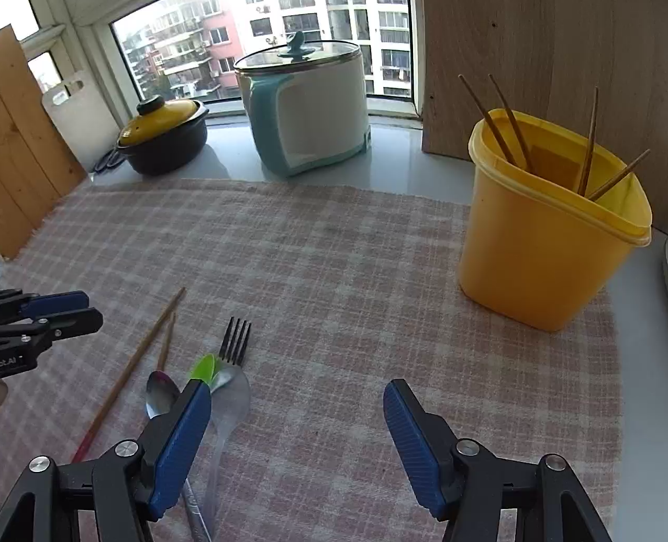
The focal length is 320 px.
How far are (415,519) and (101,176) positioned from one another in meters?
0.75

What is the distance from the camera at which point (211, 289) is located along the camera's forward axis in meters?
0.30

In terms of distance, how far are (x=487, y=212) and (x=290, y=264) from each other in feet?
0.62

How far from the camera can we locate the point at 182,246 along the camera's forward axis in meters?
0.35

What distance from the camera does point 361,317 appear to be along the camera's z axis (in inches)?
10.62

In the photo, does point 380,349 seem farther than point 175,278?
No

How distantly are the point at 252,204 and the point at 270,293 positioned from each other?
0.14 meters

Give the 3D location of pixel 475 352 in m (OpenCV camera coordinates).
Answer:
(0.117, 0.064, 0.240)

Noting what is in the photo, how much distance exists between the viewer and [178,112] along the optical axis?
0.43 meters

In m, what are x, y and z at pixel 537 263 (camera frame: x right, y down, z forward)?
(0.145, -0.008, 0.195)

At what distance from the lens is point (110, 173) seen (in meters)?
0.53

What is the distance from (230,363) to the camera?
0.25m

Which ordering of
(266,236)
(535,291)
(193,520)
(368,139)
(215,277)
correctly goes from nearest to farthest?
(193,520) → (535,291) → (215,277) → (266,236) → (368,139)

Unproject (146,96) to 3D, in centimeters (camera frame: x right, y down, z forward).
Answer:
(-45.0, -45.5, 62.2)

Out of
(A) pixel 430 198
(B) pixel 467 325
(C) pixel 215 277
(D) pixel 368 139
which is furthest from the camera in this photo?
(D) pixel 368 139

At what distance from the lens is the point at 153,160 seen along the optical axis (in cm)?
44.2

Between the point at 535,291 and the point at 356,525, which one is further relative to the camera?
the point at 535,291

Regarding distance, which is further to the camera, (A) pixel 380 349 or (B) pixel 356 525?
(A) pixel 380 349

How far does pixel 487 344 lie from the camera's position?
24.4 centimetres

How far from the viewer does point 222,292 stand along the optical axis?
0.30 metres

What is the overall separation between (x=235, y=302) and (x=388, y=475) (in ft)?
0.66

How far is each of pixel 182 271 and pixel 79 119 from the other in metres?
0.55

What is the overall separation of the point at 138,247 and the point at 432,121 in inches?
16.83
